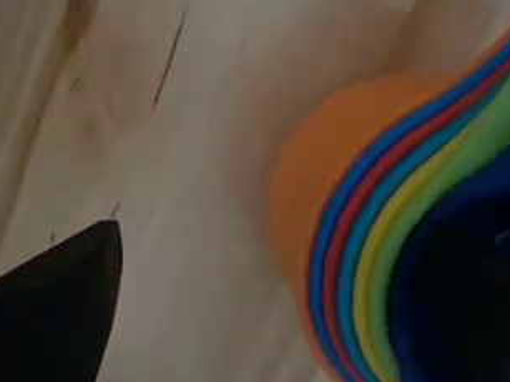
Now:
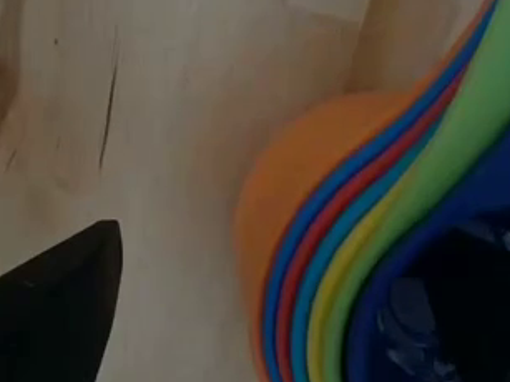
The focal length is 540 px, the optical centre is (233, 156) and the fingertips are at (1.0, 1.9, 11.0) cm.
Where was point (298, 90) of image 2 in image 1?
[345, 64]
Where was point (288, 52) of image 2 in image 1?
[340, 28]
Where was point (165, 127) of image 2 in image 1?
[218, 80]
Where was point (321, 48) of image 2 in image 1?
[370, 30]
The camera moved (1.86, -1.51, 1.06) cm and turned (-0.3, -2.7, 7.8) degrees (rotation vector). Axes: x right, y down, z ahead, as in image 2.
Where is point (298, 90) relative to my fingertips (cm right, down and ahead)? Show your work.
Same point in image 1: (345, 64)
Lens distortion: small
Corrected for the turn = (345, 64) rotated by (0.3, 2.7, -7.8) degrees = (358, 44)
Shift in x = 358 - 298 = 60 px
Pixels from centre = 358 - 233 = 125 px
Depth = (focal length * move right - pixels from centre * move ahead) / shift = (540 * 1.86 - 125 * 1.06) / 60 = (1004.4 - 132.5) / 60 = 871.9 / 60 = 14.5 cm
Right of the camera = (x - centre x) * depth / focal length = (298 - 233) * 14.5 / 540 = 1.7 cm
Down from the camera = (y - centre y) * depth / focal length = (90 - 156) * 14.5 / 540 = -1.8 cm
Offset = (right, down, depth) - fingertips = (1.7, -1.8, 14.5) - (1.0, 1.9, 11.0) = (0.7, -3.7, 3.5) cm
Between the fingers? no
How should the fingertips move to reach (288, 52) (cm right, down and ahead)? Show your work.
Same point in image 1: (340, 28)
Lens distortion: small
Corrected for the turn = (340, 28) rotated by (0.3, 2.7, -7.8) degrees = (348, 9)
Shift in x = 348 - 288 = 60 px
Pixels from centre = 348 - 233 = 115 px
Depth = (focal length * move right - pixels from centre * move ahead) / shift = (540 * 1.86 - 115 * 1.06) / 60 = (1004.4 - 121.9) / 60 = 882.5 / 60 = 14.7 cm
Right of the camera = (x - centre x) * depth / focal length = (288 - 233) * 14.7 / 540 = 1.5 cm
Down from the camera = (y - centre y) * depth / focal length = (52 - 156) * 14.7 / 540 = -2.8 cm
Offset = (right, down, depth) - fingertips = (1.5, -2.8, 14.7) - (1.0, 1.9, 11.0) = (0.5, -4.7, 3.7) cm
Between the fingers? no
